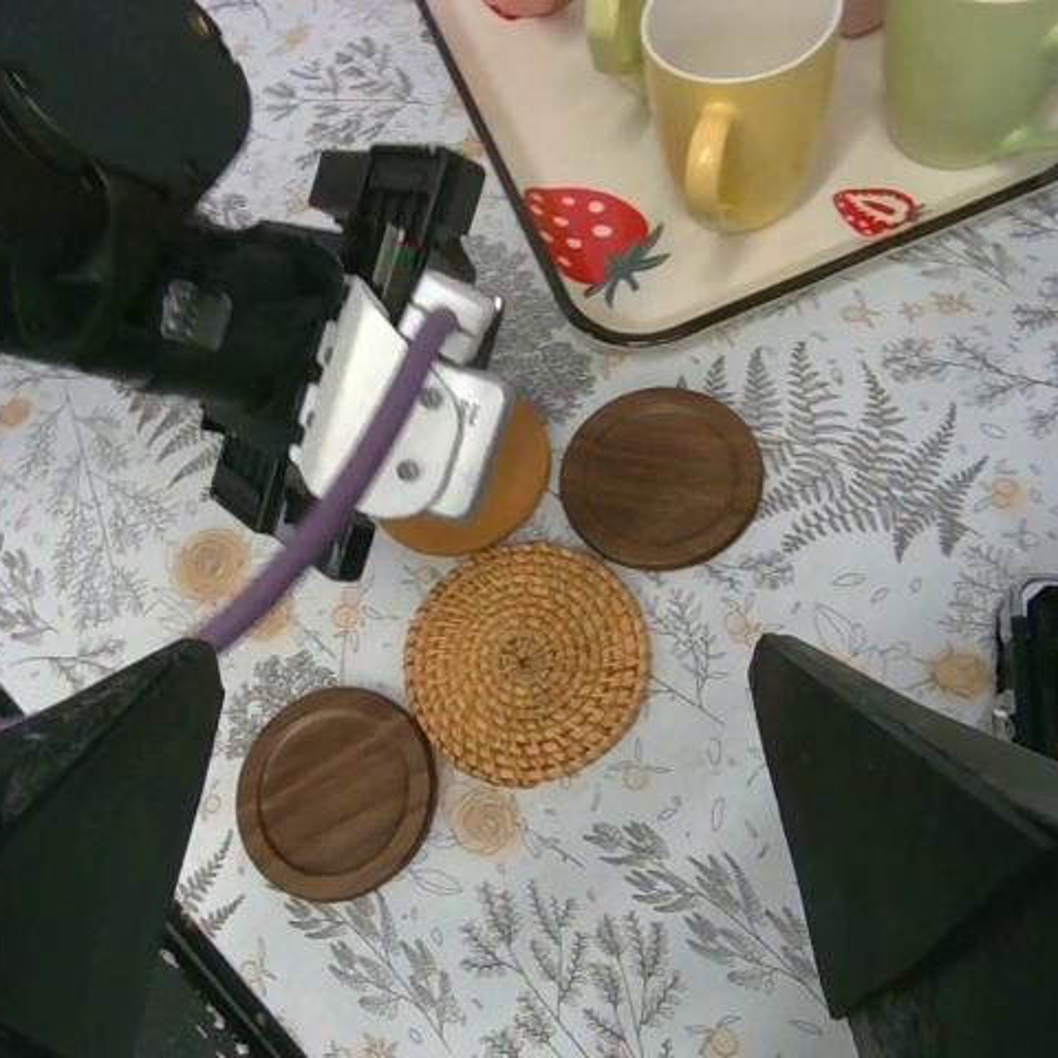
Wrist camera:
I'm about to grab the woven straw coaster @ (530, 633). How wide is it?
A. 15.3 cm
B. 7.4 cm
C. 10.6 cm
C.
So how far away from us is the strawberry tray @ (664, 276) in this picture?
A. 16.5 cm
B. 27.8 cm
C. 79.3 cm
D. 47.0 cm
D.
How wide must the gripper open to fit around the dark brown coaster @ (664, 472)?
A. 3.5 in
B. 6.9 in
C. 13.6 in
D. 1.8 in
A.
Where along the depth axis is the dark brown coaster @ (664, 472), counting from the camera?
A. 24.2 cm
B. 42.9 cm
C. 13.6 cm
B.
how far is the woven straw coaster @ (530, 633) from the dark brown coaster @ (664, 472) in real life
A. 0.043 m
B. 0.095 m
B.
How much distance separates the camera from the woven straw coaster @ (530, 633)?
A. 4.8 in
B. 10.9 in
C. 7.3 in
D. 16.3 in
D.
